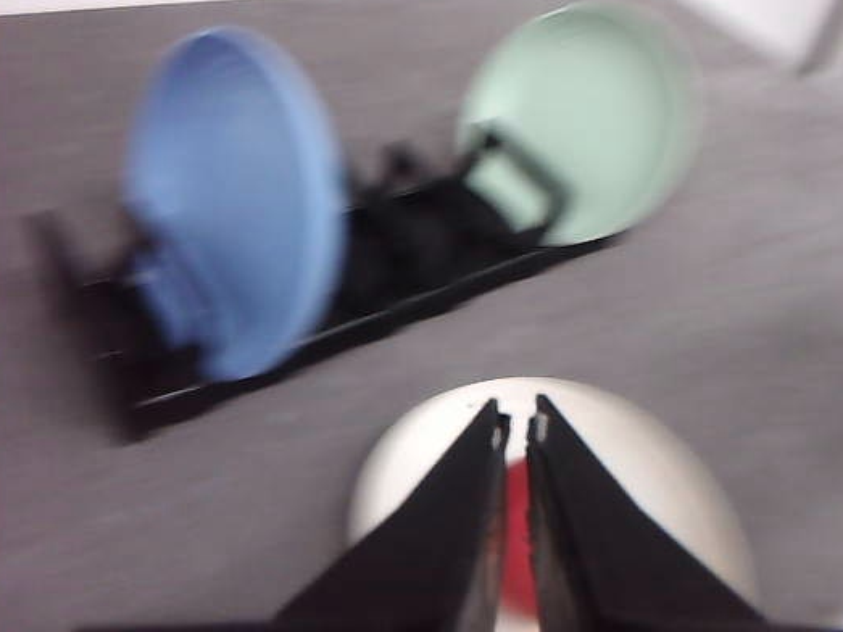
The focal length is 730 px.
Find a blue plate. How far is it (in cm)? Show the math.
Position in the image: (232, 184)
Edge pixels: (211, 30), (261, 372)
Apparent size = √((261 - 211)² + (372 - 30)²) = 346 px
Actual size ≈ 19.3 cm
Depth = focal length · actual size / apparent size = 730 · 19.3 / 346 = 40.7 cm
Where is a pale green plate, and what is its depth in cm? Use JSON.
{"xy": [587, 84], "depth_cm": 60.9}
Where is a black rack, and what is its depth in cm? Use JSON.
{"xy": [429, 245], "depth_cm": 55.5}
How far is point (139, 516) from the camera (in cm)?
38.6
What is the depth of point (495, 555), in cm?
9.3
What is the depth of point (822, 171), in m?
0.81
